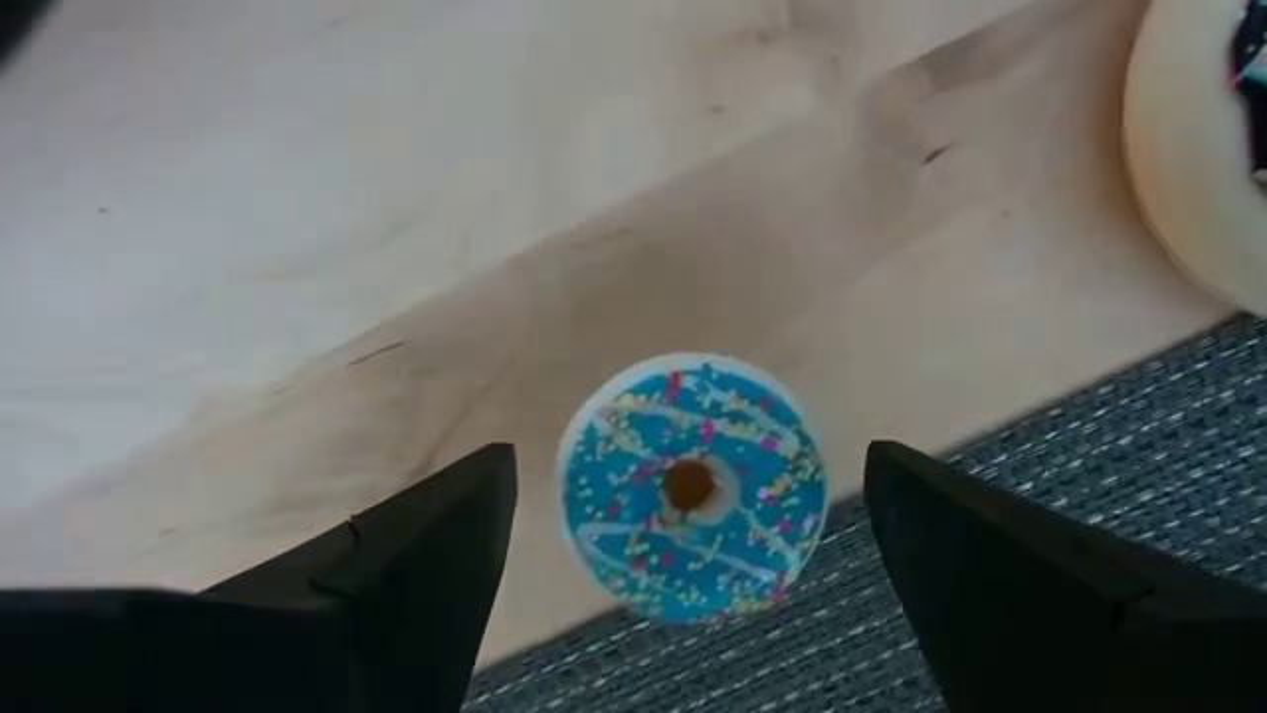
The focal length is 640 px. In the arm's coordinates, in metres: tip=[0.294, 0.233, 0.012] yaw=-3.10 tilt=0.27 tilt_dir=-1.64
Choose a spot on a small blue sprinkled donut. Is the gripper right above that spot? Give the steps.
Small blue sprinkled donut: at (689, 488)
Spot straight below the gripper: (697, 475)
Error right in the image ≈ -0.001 m
Error up in the image ≈ -0.001 m
Image right, in the arm's axes = (cos(yaw), sin(yaw)) = (cos(-3.10), sin(-3.10)) = (-0.999, -0.042)
Image up, in the arm's axes = (-sin(yaw), cos(yaw)) = (0.042, -0.999)
Move = error right · image right + error up · image up = -0.001 · (-0.999, -0.042) + (-0.001) · (0.042, -0.999) = (0.001, 0.001) m
Target = tip + move = (0.294, 0.233) + (0.001, 0.001) = (0.295, 0.234) m
Distance to move = √(0.001² + 0.001²) = 0.001 m
Lined up (within 0.02 m)? 0.001 < 0.02, so yes
